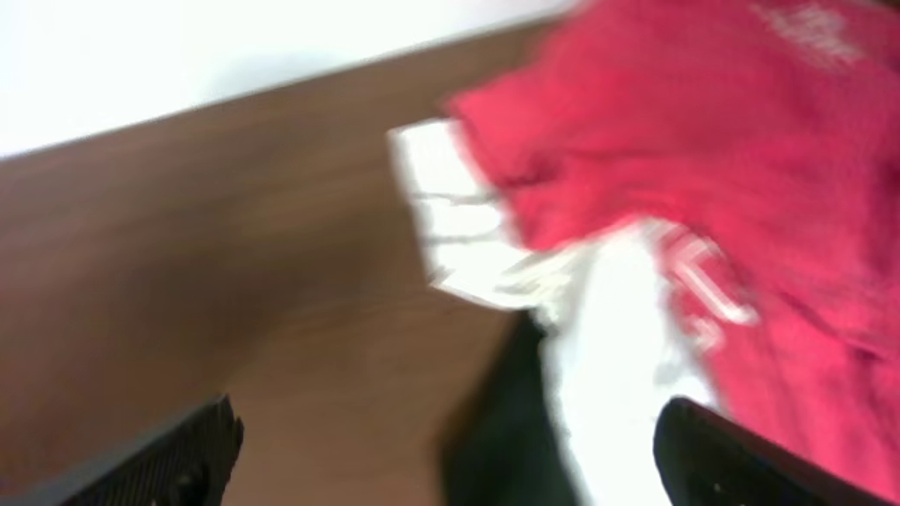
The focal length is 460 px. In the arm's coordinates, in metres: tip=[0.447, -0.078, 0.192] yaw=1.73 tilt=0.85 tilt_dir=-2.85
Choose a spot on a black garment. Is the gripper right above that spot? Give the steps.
Black garment: pixel (501, 464)
Spot straight below the gripper: (492, 439)
Offset right in the image ~ 0.006 m
Offset up in the image ~ -0.013 m
Image right, in the arm's axes = (cos(yaw), sin(yaw)) = (cos(1.73), sin(1.73)) = (-0.159, 0.987)
Image up, in the arm's axes = (-sin(yaw), cos(yaw)) = (-0.987, -0.159)
Move = offset right * image right + offset up * image up = 0.006 * (-0.159, 0.987) + (-0.013) * (-0.987, -0.159) = (0.012, 0.008) m
Target = tip + move = (0.447, -0.078) + (0.012, 0.008) = (0.459, -0.070) m
Length of the move = sqrt(0.012**2 + 0.008**2) = 0.014 m
Lined up (within 0.02 m)? 0.014 < 0.02, so yes
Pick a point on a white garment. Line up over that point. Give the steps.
White garment: pixel (620, 366)
Spot straight below the gripper: (492, 439)
Offset right in the image ~ 0.075 m
Offset up in the image ~ 0.040 m
Image right, in the arm's axes = (cos(yaw), sin(yaw)) = (cos(1.73), sin(1.73)) = (-0.159, 0.987)
Image up, in the arm's axes = (-sin(yaw), cos(yaw)) = (-0.987, -0.159)
Move = offset right * image right + offset up * image up = 0.075 * (-0.159, 0.987) + 0.040 * (-0.987, -0.159) = (-0.051, 0.068) m
Target = tip + move = (0.447, -0.078) + (-0.051, 0.068) = (0.396, -0.010) m
Length of the move = sqrt((-0.051)**2 + 0.068**2) = 0.085 m
Lined up before the move (within 0.02 m)? 0.085 >= 0.02, so no
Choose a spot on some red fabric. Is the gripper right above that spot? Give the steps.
Red fabric: pixel (698, 113)
Spot straight below the gripper: (492, 439)
Offset right in the image ~ 0.144 m
Offset up in the image ~ 0.201 m
Image right, in the arm's axes = (cos(yaw), sin(yaw)) = (cos(1.73), sin(1.73)) = (-0.159, 0.987)
Image up, in the arm's axes = (-sin(yaw), cos(yaw)) = (-0.987, -0.159)
Move = offset right * image right + offset up * image up = 0.144 * (-0.159, 0.987) + 0.201 * (-0.987, -0.159) = (-0.221, 0.110) m
Target = tip + move = (0.447, -0.078) + (-0.221, 0.110) = (0.226, 0.032) m
Length of the move = sqrt((-0.221)**2 + 0.110**2) = 0.247 m
Lined up (within 0.02 m)? 0.247 >= 0.02, so no
